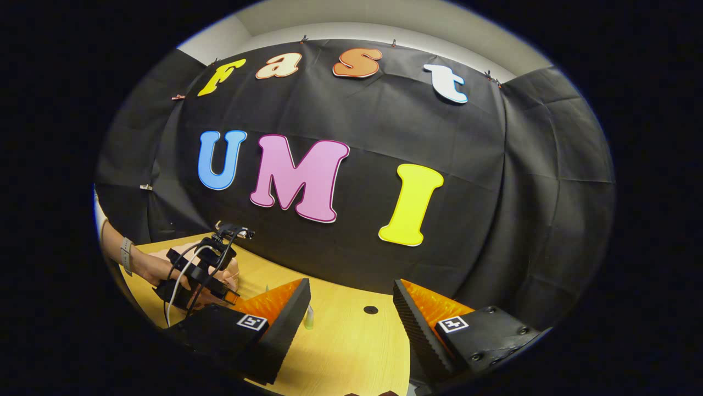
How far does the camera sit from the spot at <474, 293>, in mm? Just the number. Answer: 494
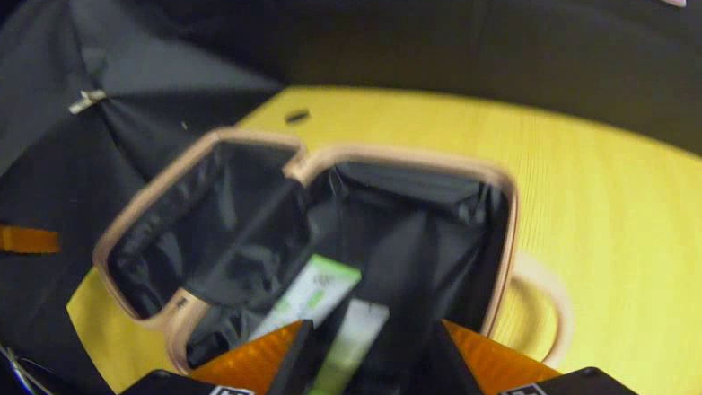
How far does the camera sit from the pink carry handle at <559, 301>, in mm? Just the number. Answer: 165
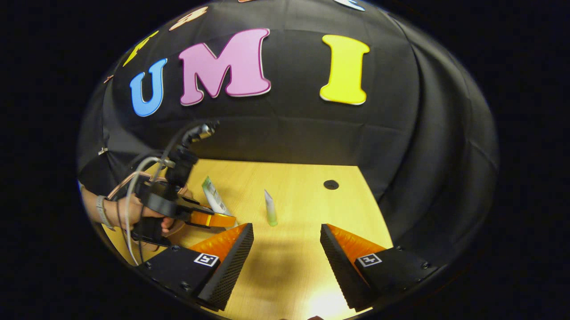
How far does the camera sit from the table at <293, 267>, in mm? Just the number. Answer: 232
